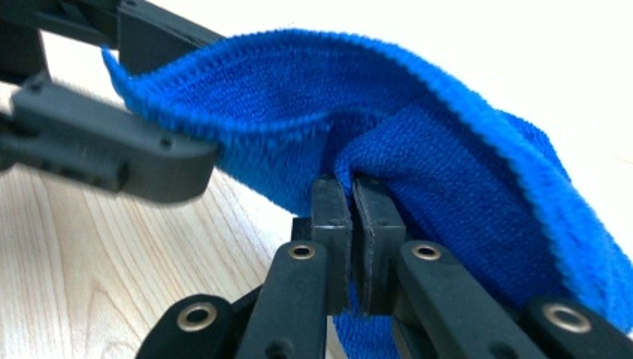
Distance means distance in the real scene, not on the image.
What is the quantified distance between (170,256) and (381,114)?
130mm

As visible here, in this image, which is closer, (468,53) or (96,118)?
(96,118)

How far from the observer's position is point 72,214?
17.7 cm

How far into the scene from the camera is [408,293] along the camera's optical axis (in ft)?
0.212

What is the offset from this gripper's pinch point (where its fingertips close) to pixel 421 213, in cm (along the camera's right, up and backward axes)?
(1.9, -0.2, 2.7)

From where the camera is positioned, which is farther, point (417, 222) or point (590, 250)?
point (417, 222)

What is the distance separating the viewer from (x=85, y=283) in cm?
15.6

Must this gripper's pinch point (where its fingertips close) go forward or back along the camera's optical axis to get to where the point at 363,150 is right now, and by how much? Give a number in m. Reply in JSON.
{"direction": "back", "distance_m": 0.020}

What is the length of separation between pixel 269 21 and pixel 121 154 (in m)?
0.241

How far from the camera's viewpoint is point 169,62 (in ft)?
0.291

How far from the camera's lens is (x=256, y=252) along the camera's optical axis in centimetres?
16.1

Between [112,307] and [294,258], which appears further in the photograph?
[112,307]

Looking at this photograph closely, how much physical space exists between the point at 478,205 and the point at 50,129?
0.093 metres

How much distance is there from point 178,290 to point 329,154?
4.05 inches

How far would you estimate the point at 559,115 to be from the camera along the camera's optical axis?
8.07 inches

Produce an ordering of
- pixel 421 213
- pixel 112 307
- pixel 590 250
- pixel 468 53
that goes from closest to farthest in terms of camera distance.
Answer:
pixel 590 250, pixel 421 213, pixel 112 307, pixel 468 53

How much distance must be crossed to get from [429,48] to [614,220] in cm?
16.1

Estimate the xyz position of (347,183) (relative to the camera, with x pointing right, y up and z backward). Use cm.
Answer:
(1.0, -0.1, -10.0)

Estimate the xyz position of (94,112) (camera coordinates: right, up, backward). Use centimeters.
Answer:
(-4.7, 1.4, -6.8)

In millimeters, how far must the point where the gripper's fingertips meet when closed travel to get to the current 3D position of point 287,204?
20

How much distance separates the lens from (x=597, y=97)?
8.35 inches

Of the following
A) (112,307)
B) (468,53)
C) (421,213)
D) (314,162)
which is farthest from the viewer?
(468,53)

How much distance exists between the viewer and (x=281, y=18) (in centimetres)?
27.7

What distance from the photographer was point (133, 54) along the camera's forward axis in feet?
0.351

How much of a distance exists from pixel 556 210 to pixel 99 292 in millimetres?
181

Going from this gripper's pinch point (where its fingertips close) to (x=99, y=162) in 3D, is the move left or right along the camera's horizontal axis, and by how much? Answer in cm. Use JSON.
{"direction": "left", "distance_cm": 5.6}

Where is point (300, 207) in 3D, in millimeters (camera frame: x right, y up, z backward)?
(-5, -10, -116)
